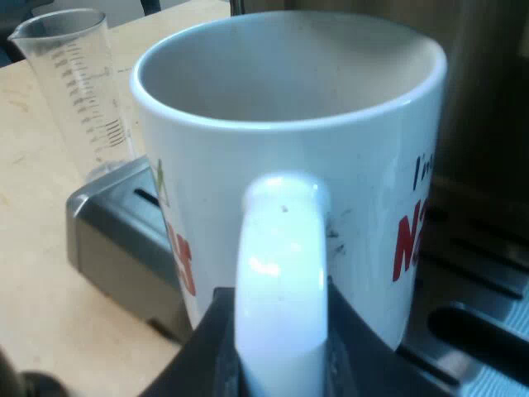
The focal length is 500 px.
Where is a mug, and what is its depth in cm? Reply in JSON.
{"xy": [306, 111], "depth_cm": 18.6}
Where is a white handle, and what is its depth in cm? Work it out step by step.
Location: (282, 266)
Opposite edges: (237, 284), (326, 285)
Span in pixels = sqrt((326 - 237)^2 + (285 - 284)^2) = 89 px
Real span: about 1.6 cm
Depth = focal length * real span / span in pixels = 500 * 1.6 / 89 = 9.0 cm
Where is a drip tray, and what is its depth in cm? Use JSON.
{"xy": [465, 341], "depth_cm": 17.6}
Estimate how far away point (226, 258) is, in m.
0.14
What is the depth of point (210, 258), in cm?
13.9
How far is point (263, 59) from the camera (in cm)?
17.9
